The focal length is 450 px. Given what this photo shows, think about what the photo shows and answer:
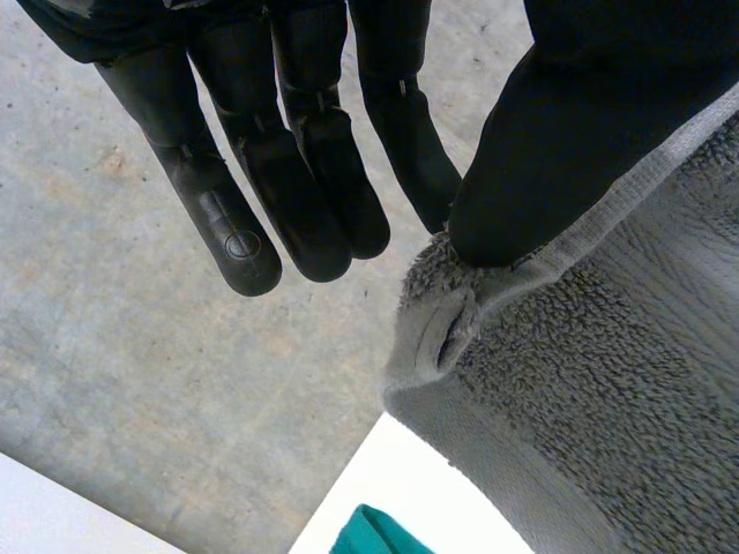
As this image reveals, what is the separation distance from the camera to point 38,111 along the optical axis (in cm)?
47.1

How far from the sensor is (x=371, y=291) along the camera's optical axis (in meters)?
0.539

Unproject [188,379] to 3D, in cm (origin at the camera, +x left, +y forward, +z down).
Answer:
(20.5, 51.0, 11.1)

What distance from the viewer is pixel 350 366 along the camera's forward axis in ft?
1.770

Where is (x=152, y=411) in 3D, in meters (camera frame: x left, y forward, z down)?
(0.244, 0.506, 0.147)

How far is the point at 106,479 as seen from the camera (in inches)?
19.74

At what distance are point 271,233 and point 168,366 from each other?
0.189 metres

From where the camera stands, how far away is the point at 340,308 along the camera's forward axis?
0.534 m

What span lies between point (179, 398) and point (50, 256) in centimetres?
20.5

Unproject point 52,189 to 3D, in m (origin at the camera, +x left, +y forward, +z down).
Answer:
(0.338, 0.477, -0.097)

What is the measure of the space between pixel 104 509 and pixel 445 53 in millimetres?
644

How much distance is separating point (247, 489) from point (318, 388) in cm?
14.4

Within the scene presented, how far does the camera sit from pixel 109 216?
48.7 centimetres

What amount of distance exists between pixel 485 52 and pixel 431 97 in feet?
0.294

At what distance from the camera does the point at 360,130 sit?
52.7 cm

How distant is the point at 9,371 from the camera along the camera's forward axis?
0.479 meters

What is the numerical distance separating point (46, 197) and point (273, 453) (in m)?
0.374

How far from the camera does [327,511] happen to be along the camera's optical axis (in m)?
0.508
